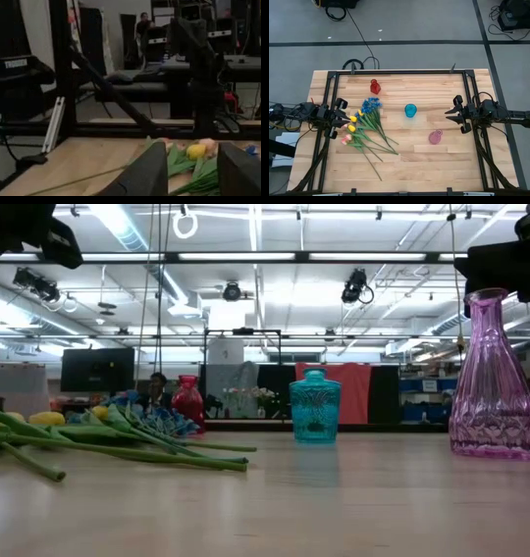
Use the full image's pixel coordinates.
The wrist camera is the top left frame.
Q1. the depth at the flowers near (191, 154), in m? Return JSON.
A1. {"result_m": 0.609}

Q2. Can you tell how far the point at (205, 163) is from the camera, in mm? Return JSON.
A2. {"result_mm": 583}

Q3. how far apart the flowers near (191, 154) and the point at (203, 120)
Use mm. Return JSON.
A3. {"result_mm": 154}

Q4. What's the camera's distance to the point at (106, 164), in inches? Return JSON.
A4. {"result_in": 24.8}

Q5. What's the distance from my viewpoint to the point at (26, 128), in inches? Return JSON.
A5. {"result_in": 34.2}

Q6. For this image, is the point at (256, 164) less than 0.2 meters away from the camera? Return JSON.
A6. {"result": true}

